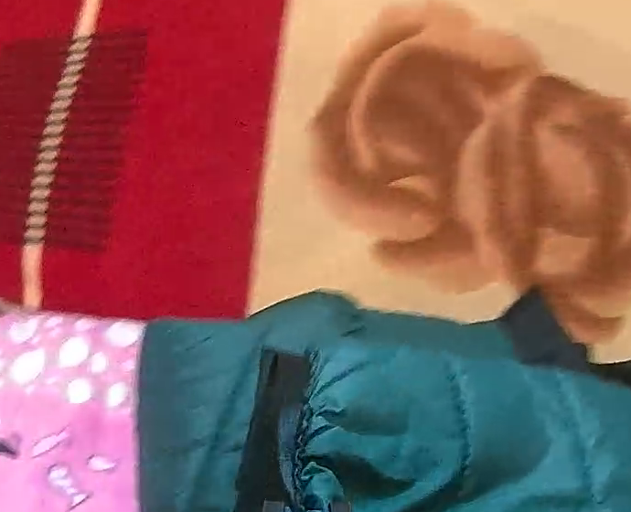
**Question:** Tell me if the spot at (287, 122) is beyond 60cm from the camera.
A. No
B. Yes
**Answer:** A.

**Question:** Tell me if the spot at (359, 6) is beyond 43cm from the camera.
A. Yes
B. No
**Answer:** B.

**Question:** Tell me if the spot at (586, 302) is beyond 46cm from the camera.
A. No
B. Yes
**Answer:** A.

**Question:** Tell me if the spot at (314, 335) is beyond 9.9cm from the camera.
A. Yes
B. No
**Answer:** A.

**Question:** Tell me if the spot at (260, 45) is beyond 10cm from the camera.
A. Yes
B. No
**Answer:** A.

